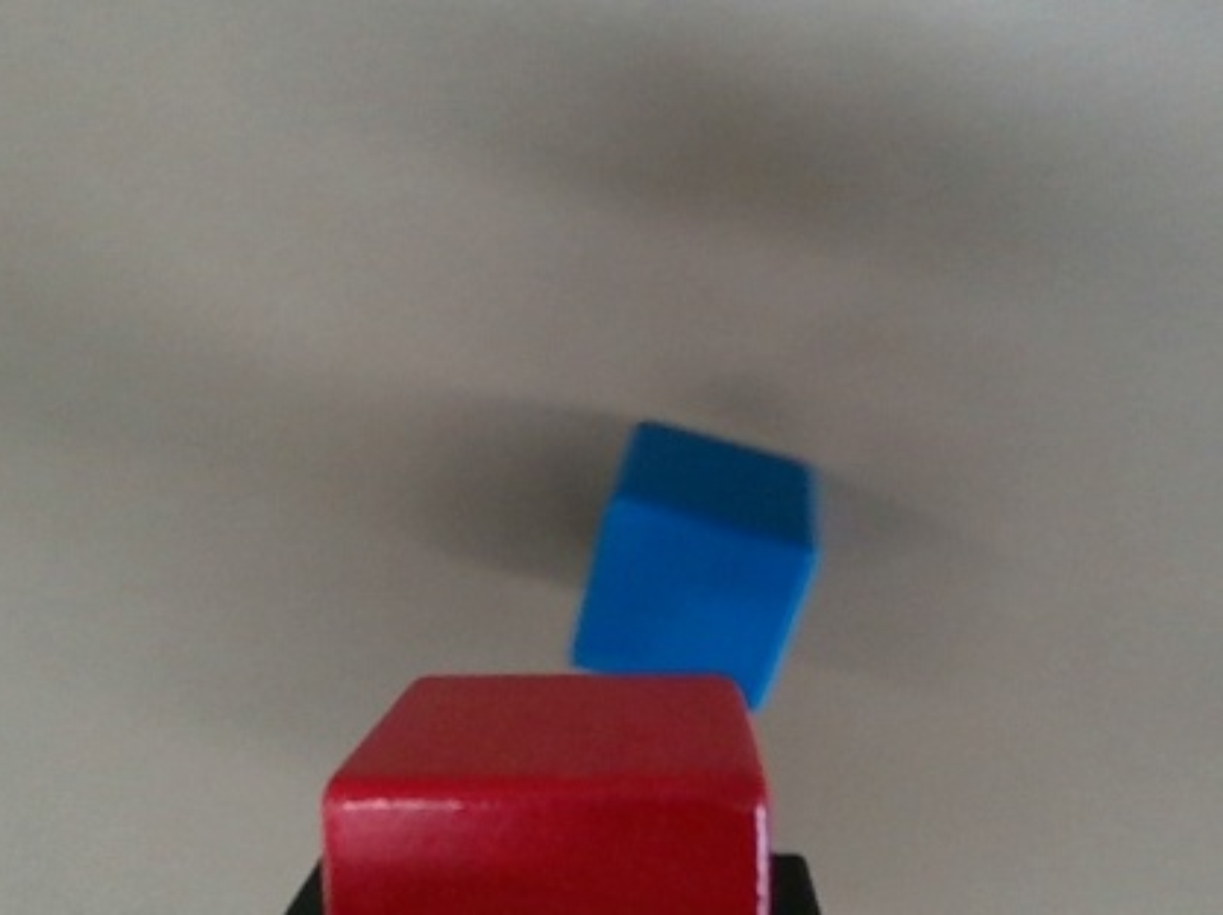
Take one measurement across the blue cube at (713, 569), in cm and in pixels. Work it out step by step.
True size: about 5.0 cm
Edges: (597, 540), (807, 593)
Apparent size = sqrt((807 - 597)^2 + (593 - 540)^2) = 217 px
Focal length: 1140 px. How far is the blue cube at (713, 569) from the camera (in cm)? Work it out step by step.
Depth = focal length * true size / apparent size = 1140 * 5.0 / 217 = 26.3 cm
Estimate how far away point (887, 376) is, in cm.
28.7
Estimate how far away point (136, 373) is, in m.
0.309
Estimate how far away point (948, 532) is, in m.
0.304
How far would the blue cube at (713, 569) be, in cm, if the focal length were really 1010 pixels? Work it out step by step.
Depth = focal length * true size / apparent size = 1010 * 5.0 / 217 = 23.3 cm
